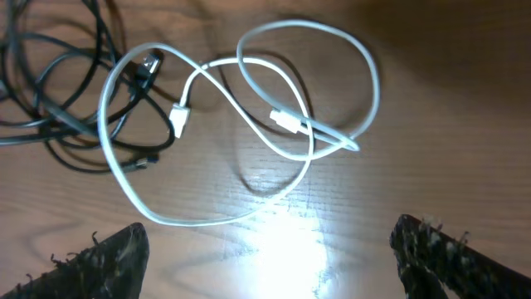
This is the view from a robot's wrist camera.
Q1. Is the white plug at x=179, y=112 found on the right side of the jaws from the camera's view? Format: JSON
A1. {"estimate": false}

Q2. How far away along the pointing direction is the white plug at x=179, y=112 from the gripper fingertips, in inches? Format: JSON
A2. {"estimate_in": 5.7}

